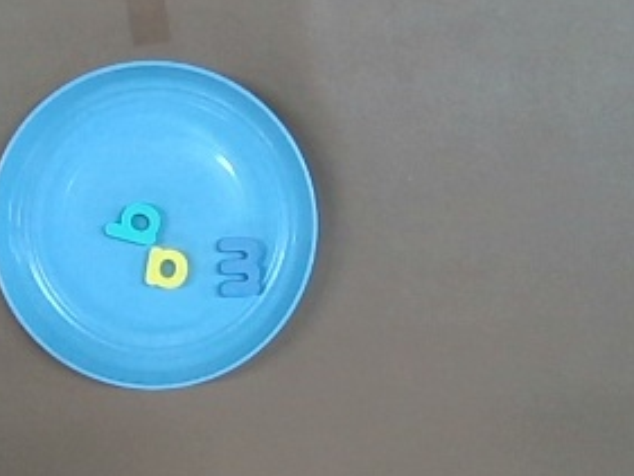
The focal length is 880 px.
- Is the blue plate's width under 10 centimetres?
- no
